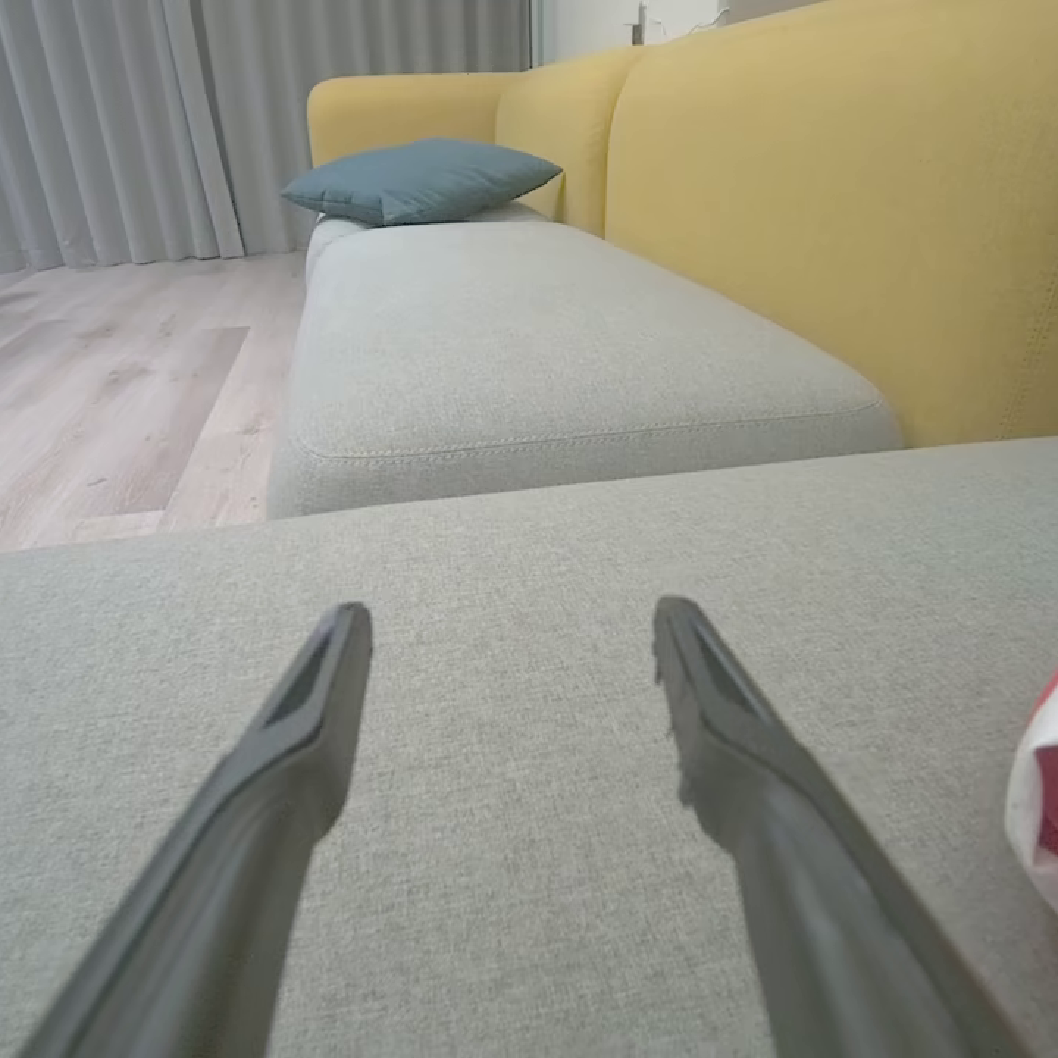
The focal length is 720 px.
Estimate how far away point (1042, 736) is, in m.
0.153
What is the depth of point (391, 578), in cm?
32.5
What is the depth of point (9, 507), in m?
1.210
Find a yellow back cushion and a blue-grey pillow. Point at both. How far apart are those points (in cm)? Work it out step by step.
Yellow back cushion: at (1020, 193), depth ≈ 53.9 cm
Blue-grey pillow: at (426, 181), depth ≈ 149.9 cm
Difference in the image plane ≈ 76.6 cm
Depth difference = 149.9 - 53.9 = 96.0 cm
Straight-line distance = √(difference in the image plane² + depth difference²) = √(76.6² + 96.0²) = 122.8 cm
